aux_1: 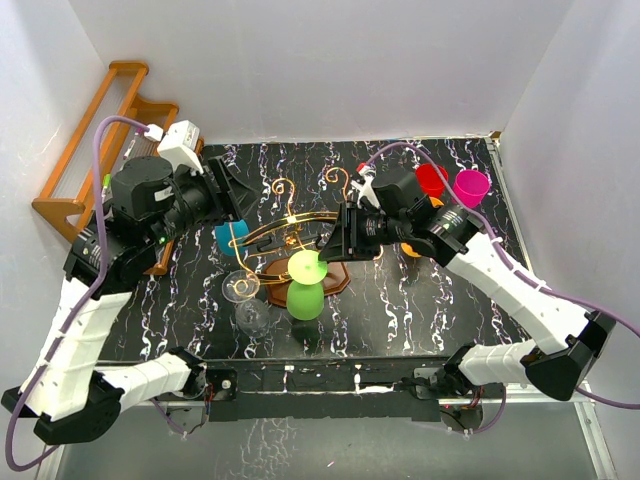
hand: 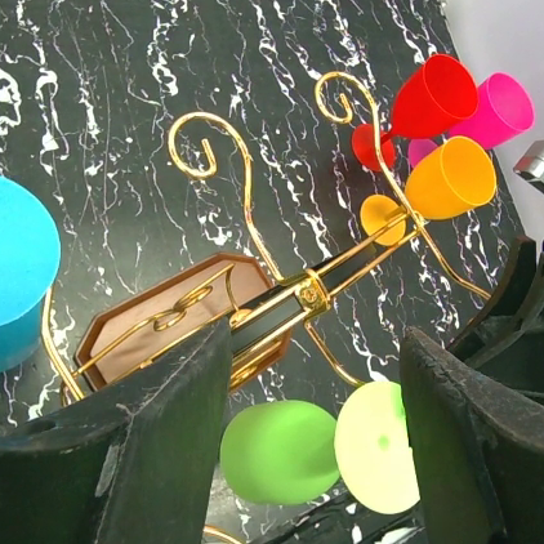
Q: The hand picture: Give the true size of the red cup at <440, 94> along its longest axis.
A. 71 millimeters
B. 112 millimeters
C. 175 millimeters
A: B. 112 millimeters
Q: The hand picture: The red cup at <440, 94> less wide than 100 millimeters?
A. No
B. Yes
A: B. Yes
